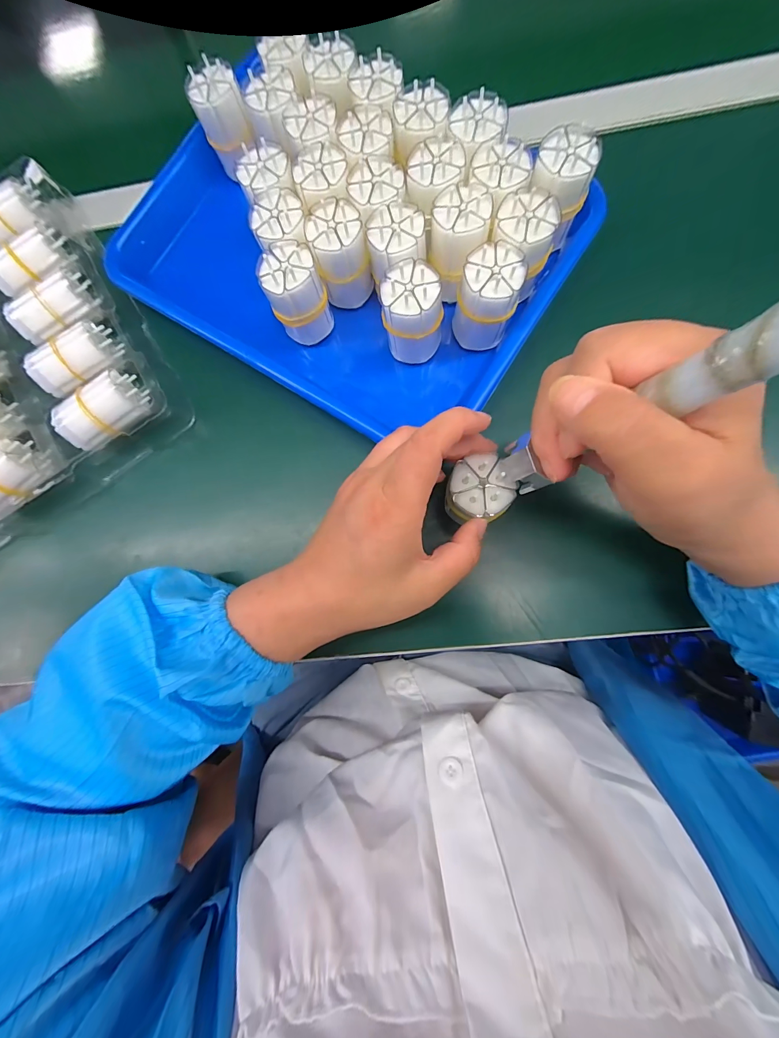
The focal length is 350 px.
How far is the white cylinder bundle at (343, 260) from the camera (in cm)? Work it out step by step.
Opposite edges: (323, 200), (359, 308)
Real size ~ 8.3 cm
Apparent size = sqrt((359 - 323)**2 + (308 - 200)**2) = 114 px
Depth = focal length * real size / apparent size = 350 * 8.3 / 114 = 25.5 cm
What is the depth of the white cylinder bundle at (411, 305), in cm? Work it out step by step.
Opposite edges: (406, 258), (417, 364)
Real size ~ 7.4 cm
Apparent size = sqrt((417 - 406)**2 + (364 - 258)**2) = 107 px
Depth = focal length * real size / apparent size = 350 * 7.4 / 107 = 24.2 cm
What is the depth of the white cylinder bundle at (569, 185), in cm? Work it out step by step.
Opposite edges: (595, 133), (554, 248)
Real size ~ 8.4 cm
Apparent size = sqrt((595 - 554)**2 + (248 - 133)**2) = 122 px
Depth = focal length * real size / apparent size = 350 * 8.4 / 122 = 24.1 cm
